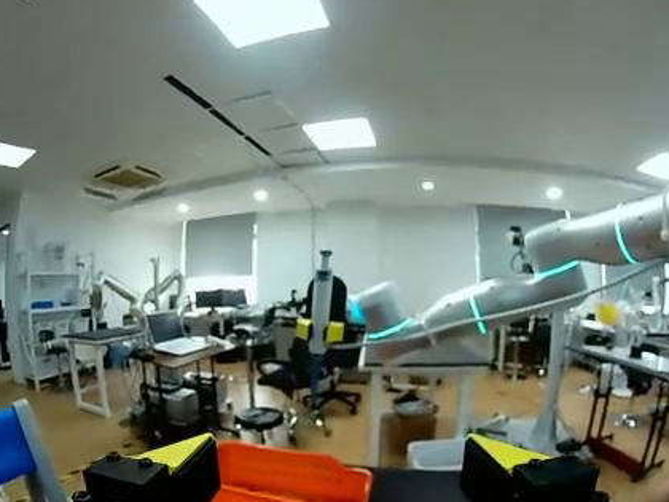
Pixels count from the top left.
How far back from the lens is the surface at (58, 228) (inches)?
142
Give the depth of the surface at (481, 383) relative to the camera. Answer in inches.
142
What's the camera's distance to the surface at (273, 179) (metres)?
4.13
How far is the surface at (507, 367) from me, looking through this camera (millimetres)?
4098
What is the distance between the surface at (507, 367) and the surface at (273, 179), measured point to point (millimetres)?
4030
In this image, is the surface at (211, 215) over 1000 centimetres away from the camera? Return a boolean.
false
